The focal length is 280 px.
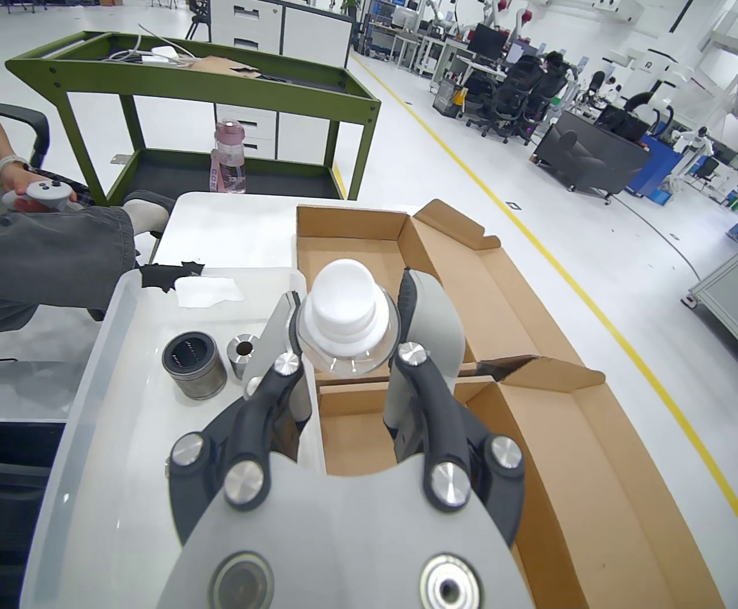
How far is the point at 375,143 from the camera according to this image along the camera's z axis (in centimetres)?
253.2

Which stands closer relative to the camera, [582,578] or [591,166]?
[582,578]

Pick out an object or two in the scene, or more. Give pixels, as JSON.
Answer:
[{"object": "small sleeve", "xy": [243, 356]}, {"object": "steel bearing", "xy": [192, 365]}]

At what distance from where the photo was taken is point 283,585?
0.043 metres

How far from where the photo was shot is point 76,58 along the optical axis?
0.461 metres

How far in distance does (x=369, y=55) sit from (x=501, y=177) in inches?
174.06

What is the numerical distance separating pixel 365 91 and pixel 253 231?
0.477 m

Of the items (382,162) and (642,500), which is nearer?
(642,500)

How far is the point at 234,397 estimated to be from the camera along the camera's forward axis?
327mm

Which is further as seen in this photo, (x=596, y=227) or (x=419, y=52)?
(x=419, y=52)

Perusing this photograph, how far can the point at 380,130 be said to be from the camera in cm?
281.4

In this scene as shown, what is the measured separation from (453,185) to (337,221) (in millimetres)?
2123

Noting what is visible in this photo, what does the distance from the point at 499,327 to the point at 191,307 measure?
17.56 inches

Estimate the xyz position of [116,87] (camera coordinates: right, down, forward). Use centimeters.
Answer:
(-43.6, -36.8, 45.1)

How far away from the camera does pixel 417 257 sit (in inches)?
19.34

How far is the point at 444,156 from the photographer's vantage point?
272.1 cm

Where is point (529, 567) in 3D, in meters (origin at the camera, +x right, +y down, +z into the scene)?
(0.171, 0.278, 0.254)

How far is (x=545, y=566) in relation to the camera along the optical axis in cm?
23.9
